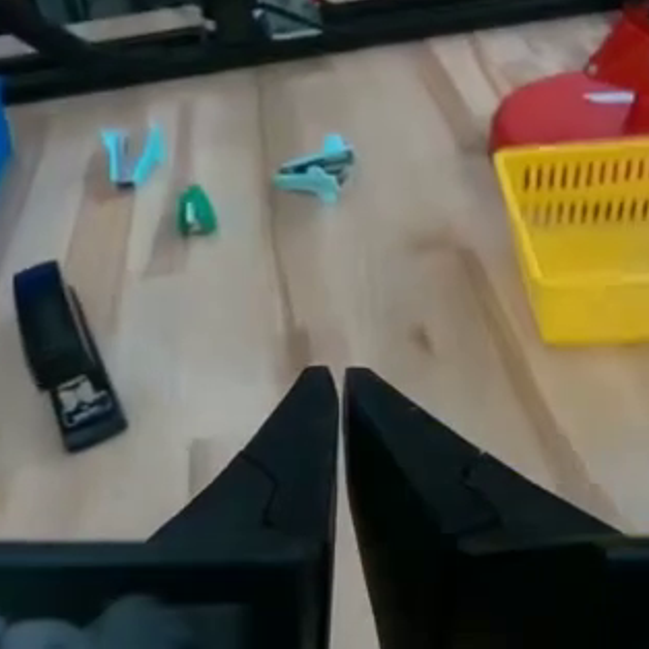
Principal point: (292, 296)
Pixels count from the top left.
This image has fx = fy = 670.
Output the position of the stapler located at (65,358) relative to the camera: x, y, z in millimeters, axes x right, y down, z forward. (-104, 32, 313)
